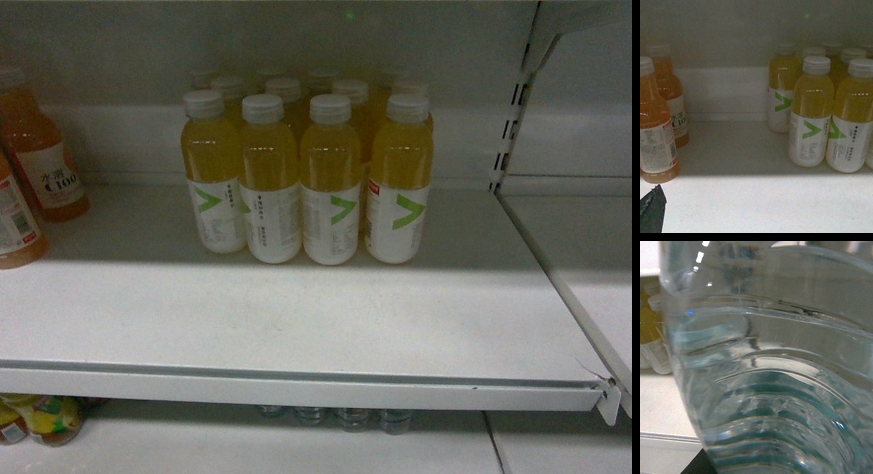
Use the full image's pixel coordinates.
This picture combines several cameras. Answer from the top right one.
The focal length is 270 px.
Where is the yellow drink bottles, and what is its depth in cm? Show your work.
Position in the image: (850, 112)
Edge pixels: (842, 172), (864, 58)
Size in the image = sqrt((864 - 842)^2 + (172 - 58)^2) = 116 px
True size: about 18.2 cm
Depth = focal length * true size / size in the image = 270 * 18.2 / 116 = 42.4 cm
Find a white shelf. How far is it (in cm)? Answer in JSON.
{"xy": [750, 213], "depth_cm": 37.5}
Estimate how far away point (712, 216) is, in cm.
37.2
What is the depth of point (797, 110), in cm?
42.3
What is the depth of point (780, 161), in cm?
48.1
